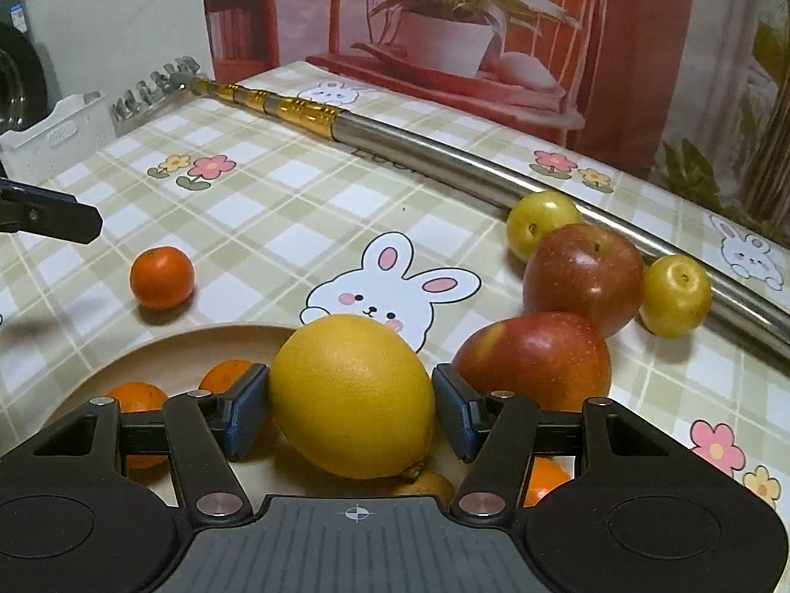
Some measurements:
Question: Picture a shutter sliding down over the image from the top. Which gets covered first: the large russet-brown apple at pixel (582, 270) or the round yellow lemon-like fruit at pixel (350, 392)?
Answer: The large russet-brown apple.

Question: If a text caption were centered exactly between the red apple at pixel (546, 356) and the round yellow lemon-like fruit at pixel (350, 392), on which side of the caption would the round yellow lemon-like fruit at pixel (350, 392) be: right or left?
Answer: Left.

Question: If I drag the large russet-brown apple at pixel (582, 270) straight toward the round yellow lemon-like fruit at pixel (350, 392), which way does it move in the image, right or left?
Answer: Left.

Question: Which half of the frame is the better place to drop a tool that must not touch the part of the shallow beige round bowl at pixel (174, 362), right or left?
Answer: Right.

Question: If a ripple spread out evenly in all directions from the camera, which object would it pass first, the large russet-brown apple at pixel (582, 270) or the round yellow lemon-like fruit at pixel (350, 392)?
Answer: The round yellow lemon-like fruit.

